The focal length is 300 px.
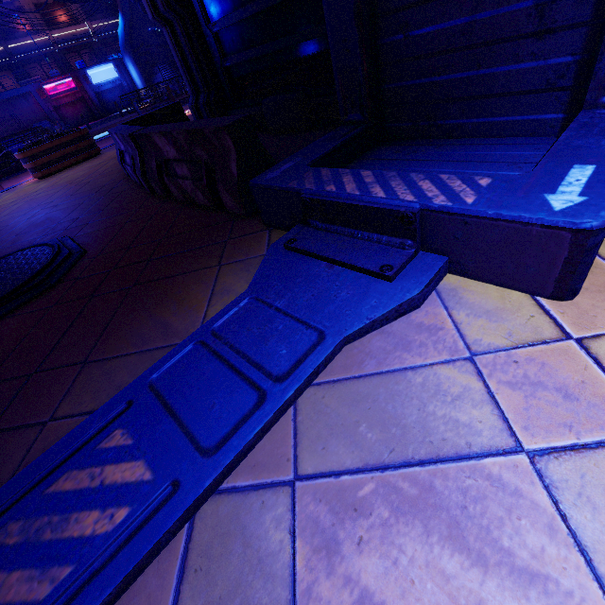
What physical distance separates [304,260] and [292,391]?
1039 millimetres

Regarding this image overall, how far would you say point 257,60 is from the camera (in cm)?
567

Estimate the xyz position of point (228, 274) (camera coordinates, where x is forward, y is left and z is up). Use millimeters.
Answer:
(2561, 628, 236)

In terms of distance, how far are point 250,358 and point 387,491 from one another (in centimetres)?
92

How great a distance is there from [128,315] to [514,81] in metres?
3.62

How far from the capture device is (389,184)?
2.01 meters

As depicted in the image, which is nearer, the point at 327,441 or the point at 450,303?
the point at 327,441

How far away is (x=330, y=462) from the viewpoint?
1263mm

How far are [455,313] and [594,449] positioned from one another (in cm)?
77

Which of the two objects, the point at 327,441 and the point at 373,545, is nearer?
the point at 373,545

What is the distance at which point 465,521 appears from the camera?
1.02 m

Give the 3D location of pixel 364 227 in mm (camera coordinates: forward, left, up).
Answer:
(2061, -422, 512)

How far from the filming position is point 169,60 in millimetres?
36656

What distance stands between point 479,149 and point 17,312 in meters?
4.67

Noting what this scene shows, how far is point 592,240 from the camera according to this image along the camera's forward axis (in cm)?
130

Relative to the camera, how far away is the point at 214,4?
5551 mm

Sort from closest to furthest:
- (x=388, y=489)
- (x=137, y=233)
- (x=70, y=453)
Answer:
(x=388, y=489), (x=70, y=453), (x=137, y=233)

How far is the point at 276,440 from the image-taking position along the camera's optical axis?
1.39 m

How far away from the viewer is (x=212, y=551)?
3.75ft

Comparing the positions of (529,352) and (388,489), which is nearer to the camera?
(388,489)

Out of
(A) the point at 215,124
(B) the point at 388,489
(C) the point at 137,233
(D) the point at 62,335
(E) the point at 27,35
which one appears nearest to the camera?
(B) the point at 388,489

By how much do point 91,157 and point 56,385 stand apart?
11464 millimetres

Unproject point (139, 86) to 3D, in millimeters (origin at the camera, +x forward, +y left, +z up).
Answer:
(38625, 20821, 27581)
